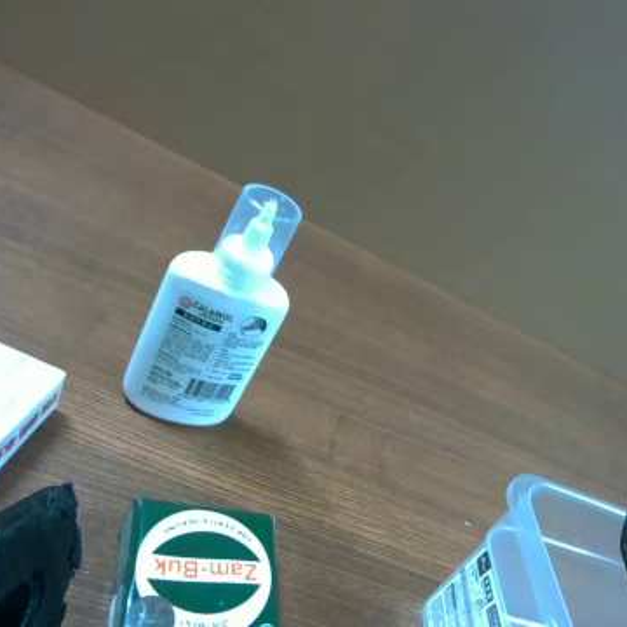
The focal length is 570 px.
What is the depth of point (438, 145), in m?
0.568
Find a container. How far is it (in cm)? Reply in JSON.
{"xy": [568, 554], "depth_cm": 26.3}
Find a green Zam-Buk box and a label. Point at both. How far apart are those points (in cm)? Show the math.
Green Zam-Buk box: pixel (197, 551), depth ~ 23.5 cm
Label: pixel (216, 340), depth ~ 28.1 cm
Offset across the image ~ 8.6 cm
Depth offset = 28.1 - 23.5 = 4.6 cm
Straight-line distance = sqrt(offset across the image**2 + depth offset**2) = sqrt(8.6**2 + 4.6**2) = 9.8 cm
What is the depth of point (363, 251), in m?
0.622
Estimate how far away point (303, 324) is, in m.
0.455
